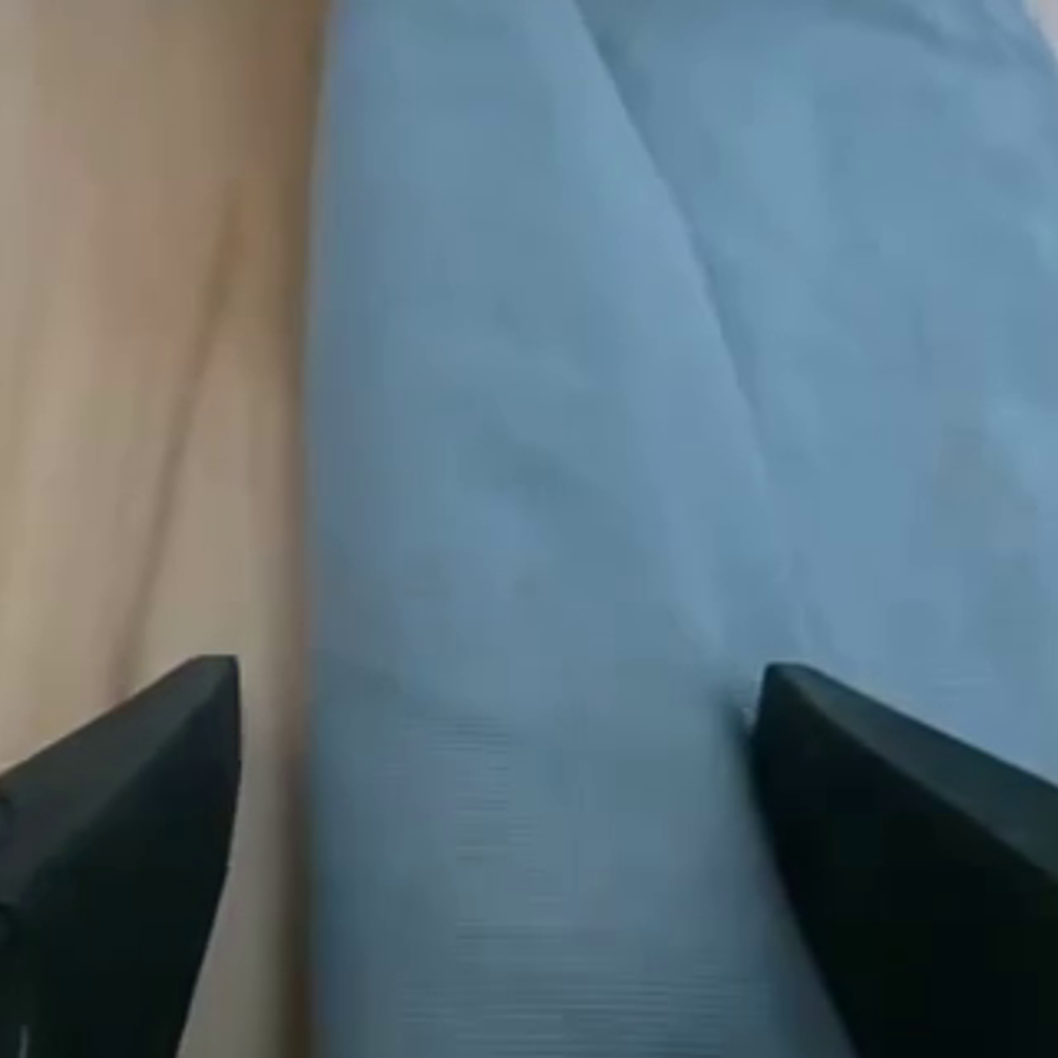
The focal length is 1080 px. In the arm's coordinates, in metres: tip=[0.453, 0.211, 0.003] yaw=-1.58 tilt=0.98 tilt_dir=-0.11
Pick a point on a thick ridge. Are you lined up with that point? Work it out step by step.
Thick ridge: pixel (500, 510)
Going straight down, the gripper lands at: (509, 697)
Gap right in the picture: about -0.001 m
Gap up in the picture: about 0.018 m
Picture right, in the arm's axes = (cos(yaw), sin(yaw)) = (cos(-1.58), sin(-1.58)) = (-0.009, -1.000)
Picture up, in the arm's axes = (-sin(yaw), cos(yaw)) = (1.000, -0.009)
Move = gap right * picture right + gap up * picture up = -0.001 * (-0.009, -1.000) + 0.018 * (1.000, -0.009) = (0.018, 0.001) m
Goal = tip + move = (0.453, 0.211) + (0.018, 0.001) = (0.471, 0.212) m
Length of the move = sqrt(0.018^2 + 0.001^2) = 0.018 m
Lined up (within 0.02 m)? 0.018 < 0.02, so yes
